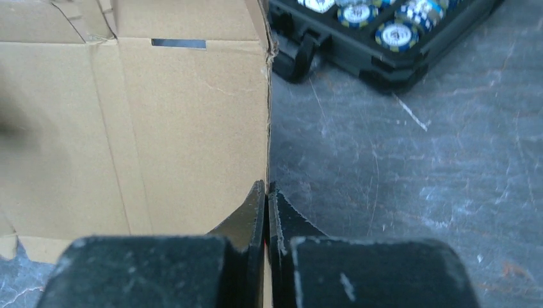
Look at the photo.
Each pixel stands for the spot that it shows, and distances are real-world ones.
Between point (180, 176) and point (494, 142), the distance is 281 mm.
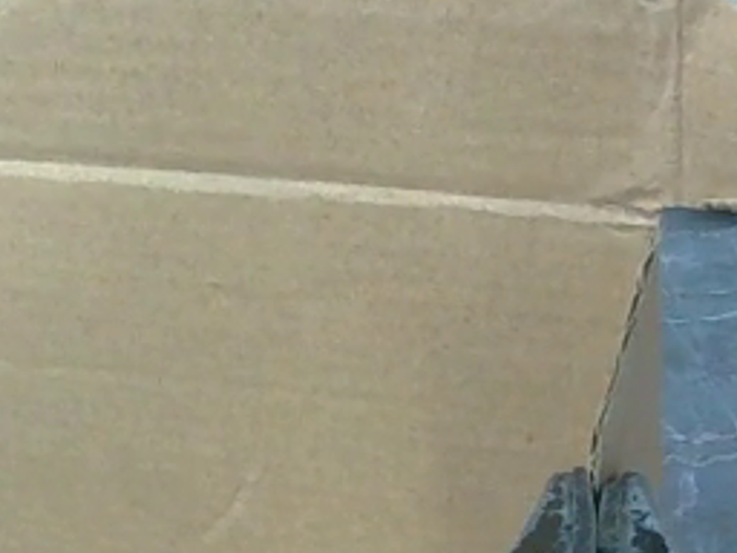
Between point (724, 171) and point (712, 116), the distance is 7 mm.
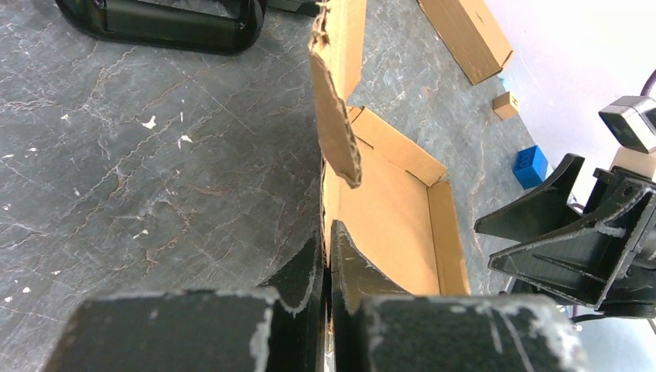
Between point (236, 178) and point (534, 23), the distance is 604 mm.
